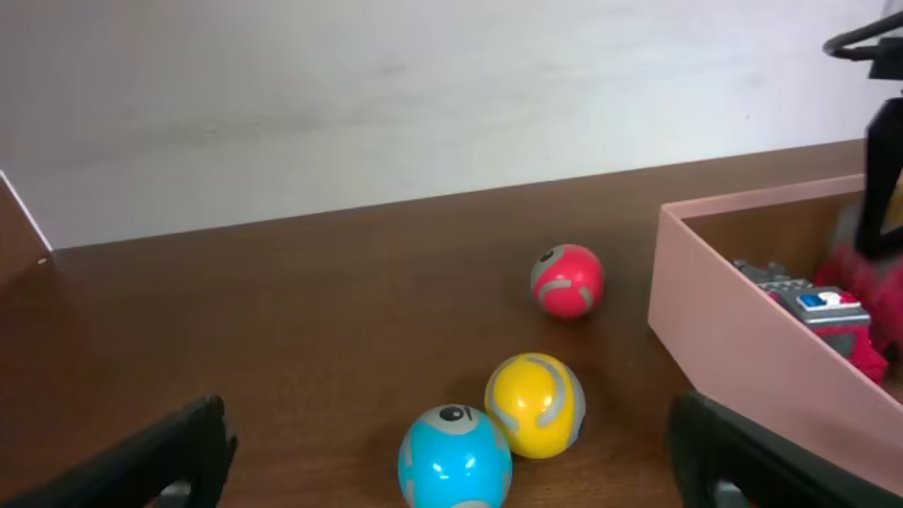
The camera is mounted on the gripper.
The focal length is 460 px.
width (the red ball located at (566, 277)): 5.5 cm
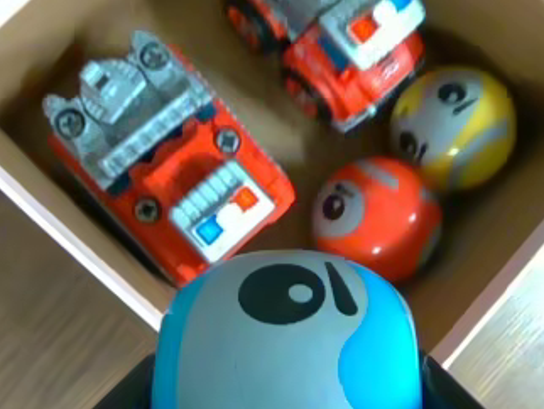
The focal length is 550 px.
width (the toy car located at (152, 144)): 8.7 cm
